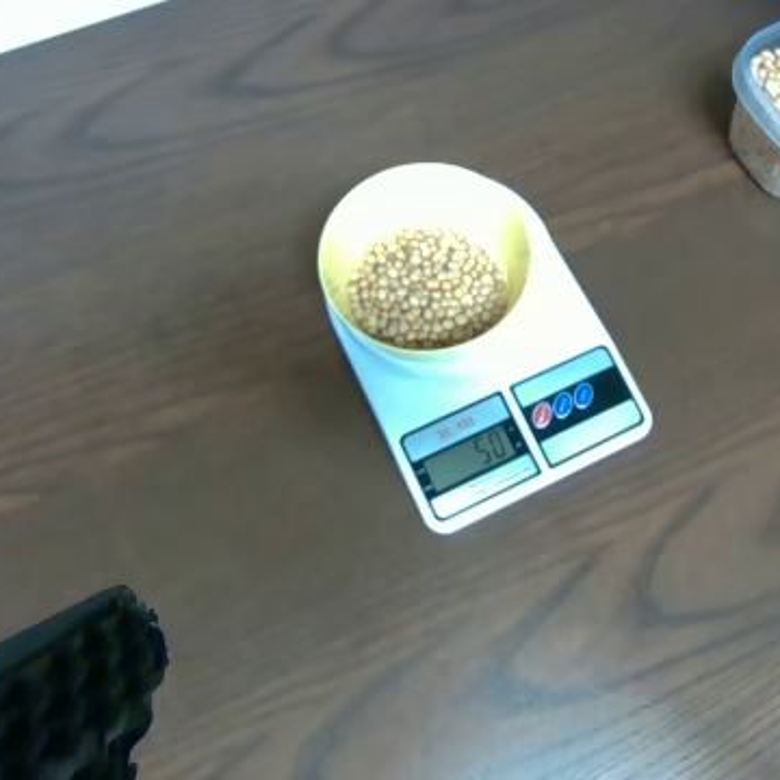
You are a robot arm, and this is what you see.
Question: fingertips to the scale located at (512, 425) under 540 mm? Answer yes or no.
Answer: Yes.

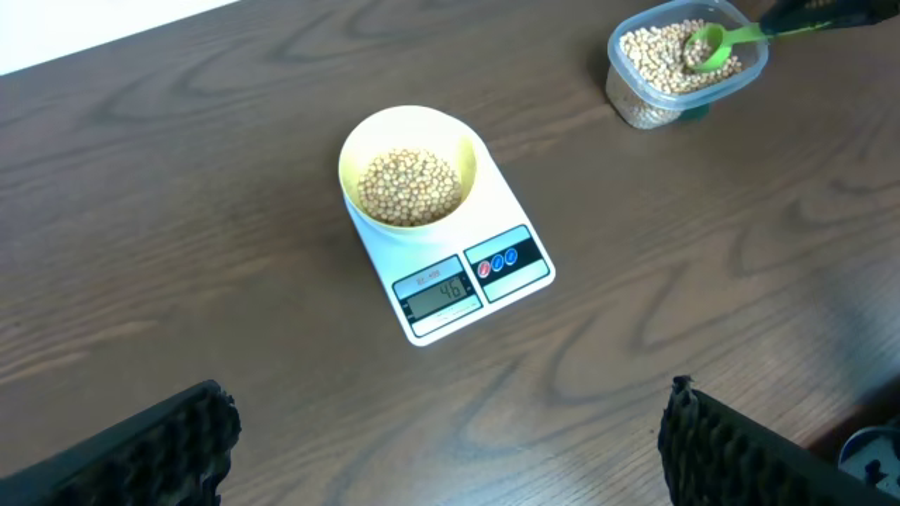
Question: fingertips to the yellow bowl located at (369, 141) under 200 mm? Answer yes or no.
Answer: No.

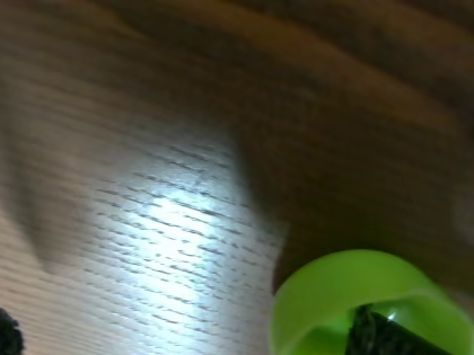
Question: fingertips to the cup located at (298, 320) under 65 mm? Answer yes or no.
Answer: Yes.

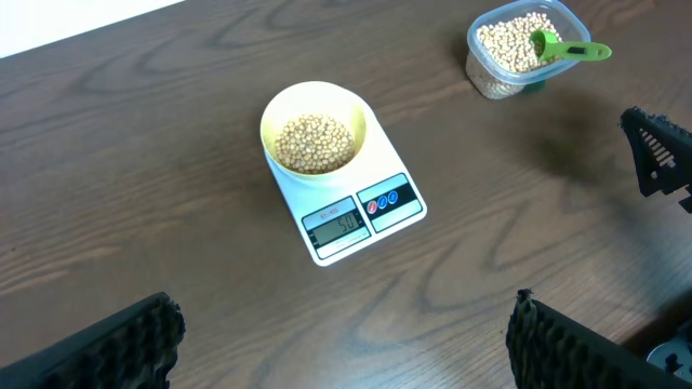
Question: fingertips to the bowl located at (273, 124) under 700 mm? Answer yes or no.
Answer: Yes.

